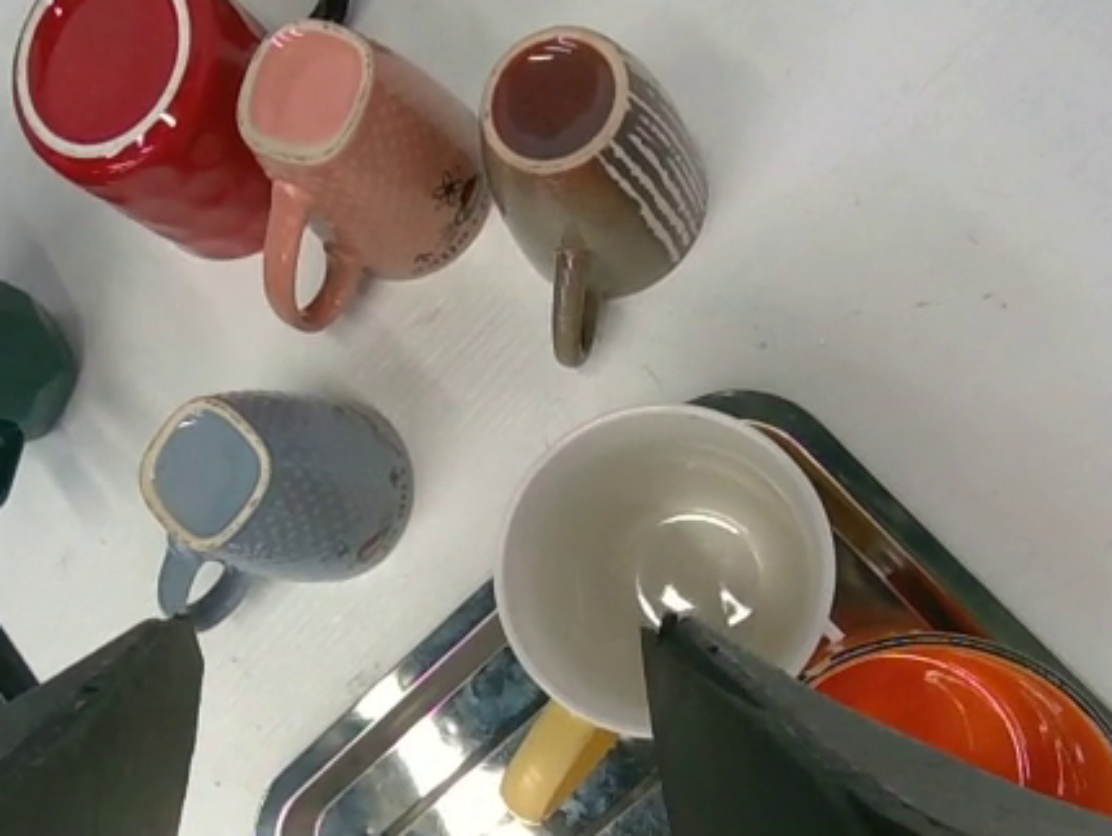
> If I crop a thin strip at a time from the left side, which of the pink flowered mug near 365,148 or the red mug near 130,63 stays in the picture longer?
the pink flowered mug
> Compared with the left side of the image, does the right side show more or less of the blue cup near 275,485?
less
> Is pulling the pink flowered mug near 365,148 to the right in the photo a way to move it away from the red mug near 130,63?
yes
